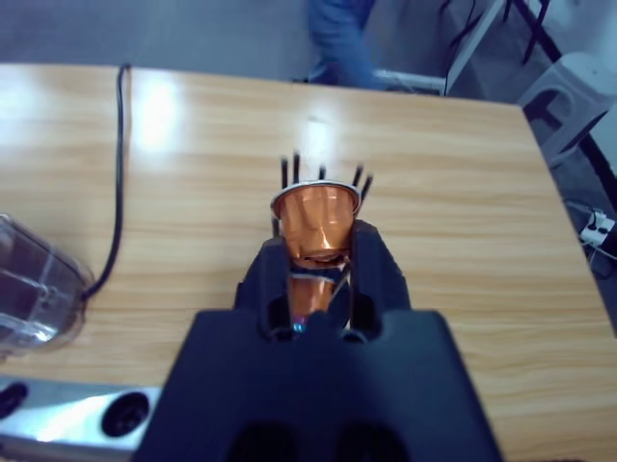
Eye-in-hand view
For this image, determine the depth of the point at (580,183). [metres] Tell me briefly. 1.54m.
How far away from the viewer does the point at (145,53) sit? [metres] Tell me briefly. It's about 1.55m away.
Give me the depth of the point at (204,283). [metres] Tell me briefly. Roughly 0.32m.
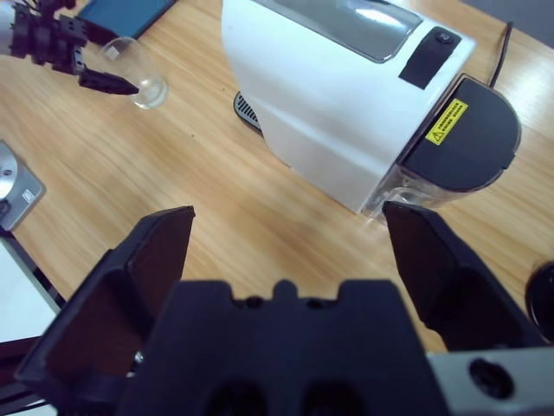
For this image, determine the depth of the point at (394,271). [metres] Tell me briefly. 0.35m.
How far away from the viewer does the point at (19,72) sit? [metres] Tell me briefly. It's about 0.52m away.
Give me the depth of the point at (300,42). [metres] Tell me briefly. Roughly 0.19m.
